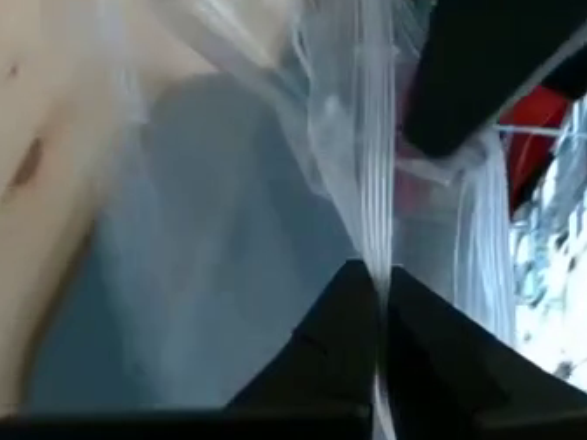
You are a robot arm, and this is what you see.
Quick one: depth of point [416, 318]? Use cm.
8.1
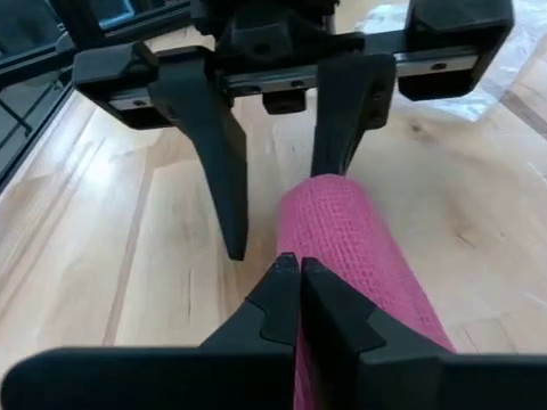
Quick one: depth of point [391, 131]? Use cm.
22.1
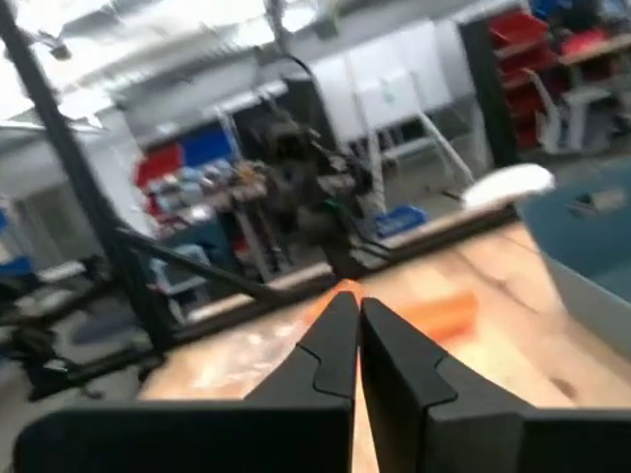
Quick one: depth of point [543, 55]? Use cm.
376.9
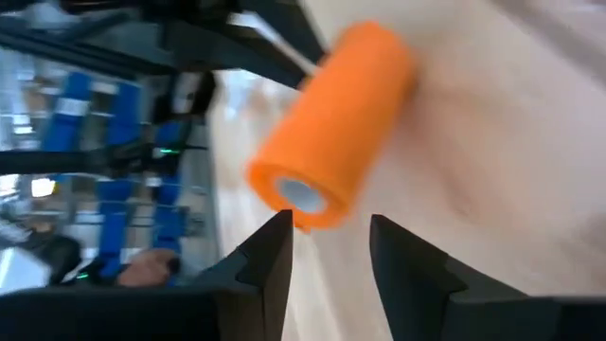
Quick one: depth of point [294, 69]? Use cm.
15.6
